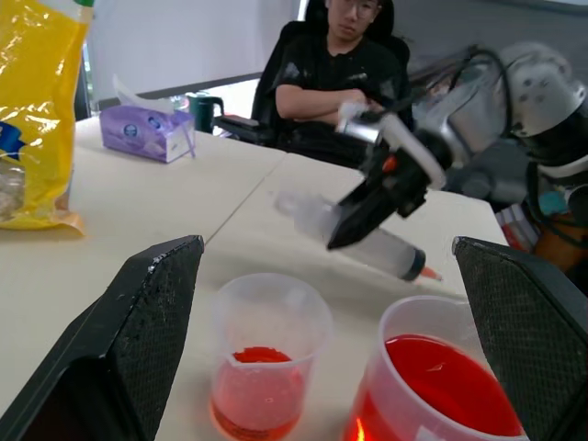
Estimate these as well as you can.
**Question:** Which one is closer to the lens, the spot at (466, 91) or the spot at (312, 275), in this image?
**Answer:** spot at (466, 91)

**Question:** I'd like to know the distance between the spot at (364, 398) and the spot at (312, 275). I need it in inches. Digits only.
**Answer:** 7.8

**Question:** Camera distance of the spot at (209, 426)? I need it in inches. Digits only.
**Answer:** 9.4

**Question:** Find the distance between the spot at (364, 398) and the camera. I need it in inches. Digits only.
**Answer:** 7.9

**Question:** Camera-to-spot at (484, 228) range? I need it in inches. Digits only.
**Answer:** 22.4

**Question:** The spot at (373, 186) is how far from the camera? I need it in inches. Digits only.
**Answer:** 12.6

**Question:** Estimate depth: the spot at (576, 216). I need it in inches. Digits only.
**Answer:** 13.2

